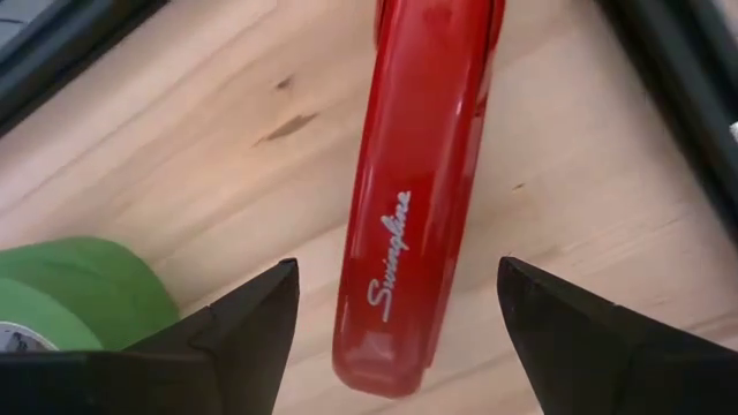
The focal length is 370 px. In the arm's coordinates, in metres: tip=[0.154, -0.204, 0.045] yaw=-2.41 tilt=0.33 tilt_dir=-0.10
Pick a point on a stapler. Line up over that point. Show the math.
Stapler: at (415, 208)
Spot straight below the gripper: (401, 273)
Offset right in the picture ≈ 0.005 m
Offset up in the picture ≈ 0.020 m
Picture right, in the arm's axes = (cos(yaw), sin(yaw)) = (cos(-2.41), sin(-2.41)) = (-0.744, -0.668)
Picture up, in the arm's axes = (-sin(yaw), cos(yaw)) = (0.668, -0.744)
Move = offset right · picture right + offset up · picture up = 0.005 · (-0.744, -0.668) + 0.020 · (0.668, -0.744) = (0.010, -0.018) m
Target = tip + move = (0.154, -0.204) + (0.010, -0.018) = (0.164, -0.222) m
Distance to move = √(0.010² + (-0.018)²) = 0.021 m
Lined up before moving (within 0.02 m)? 0.021 ≥ 0.02, so no
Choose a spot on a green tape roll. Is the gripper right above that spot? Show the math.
Green tape roll: at (69, 306)
Spot straight below the gripper: (401, 273)
Offset right in the picture ≈ -0.140 m
Offset up in the picture ≈ -0.027 m
Picture right, in the arm's axes = (cos(yaw), sin(yaw)) = (cos(-2.41), sin(-2.41)) = (-0.744, -0.668)
Picture up, in the arm's axes = (-sin(yaw), cos(yaw)) = (0.668, -0.744)
Move = offset right · picture right + offset up · picture up = -0.140 · (-0.744, -0.668) + (-0.027) · (0.668, -0.744) = (0.086, 0.114) m
Target = tip + move = (0.154, -0.204) + (0.086, 0.114) = (0.240, -0.090) m
Distance to move = √(0.086² + 0.114²) = 0.143 m
Lined up (within 0.02 m)? 0.143 ≥ 0.02, so no
